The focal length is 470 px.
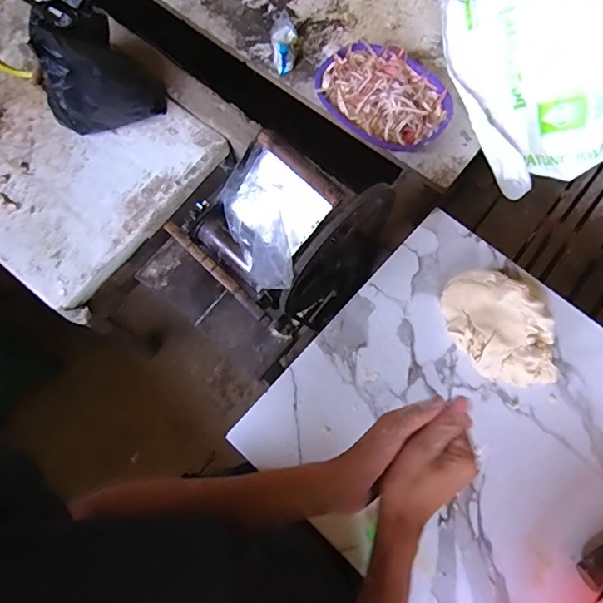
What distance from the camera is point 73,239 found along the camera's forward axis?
105.0 centimetres

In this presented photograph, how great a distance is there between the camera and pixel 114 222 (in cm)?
104.8

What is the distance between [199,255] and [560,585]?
0.68 meters

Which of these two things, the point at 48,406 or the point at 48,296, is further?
the point at 48,406

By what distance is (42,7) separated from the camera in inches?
33.09

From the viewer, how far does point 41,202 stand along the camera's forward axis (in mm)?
1074

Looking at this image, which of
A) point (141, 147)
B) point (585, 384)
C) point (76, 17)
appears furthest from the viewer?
point (141, 147)

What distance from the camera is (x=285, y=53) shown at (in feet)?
3.55

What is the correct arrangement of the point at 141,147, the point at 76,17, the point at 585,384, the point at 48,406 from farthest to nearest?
1. the point at 48,406
2. the point at 141,147
3. the point at 76,17
4. the point at 585,384

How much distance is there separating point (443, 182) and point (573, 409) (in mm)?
555

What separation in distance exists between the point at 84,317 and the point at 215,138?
504mm

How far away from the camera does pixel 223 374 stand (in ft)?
5.14

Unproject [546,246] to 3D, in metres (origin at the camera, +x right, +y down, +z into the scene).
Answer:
(0.608, -0.136, 1.154)

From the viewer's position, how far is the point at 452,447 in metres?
0.42

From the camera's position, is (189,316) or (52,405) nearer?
(189,316)

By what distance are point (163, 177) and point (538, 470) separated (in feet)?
3.06

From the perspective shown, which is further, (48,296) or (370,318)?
(48,296)

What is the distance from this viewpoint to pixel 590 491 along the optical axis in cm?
63.1

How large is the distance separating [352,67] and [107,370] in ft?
3.81

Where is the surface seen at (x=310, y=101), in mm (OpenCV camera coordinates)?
(22, -481, 1124)

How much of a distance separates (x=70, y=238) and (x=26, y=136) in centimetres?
29.6

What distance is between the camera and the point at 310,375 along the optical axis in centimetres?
70.4

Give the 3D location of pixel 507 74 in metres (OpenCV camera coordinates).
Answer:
(0.434, -0.478, 0.975)
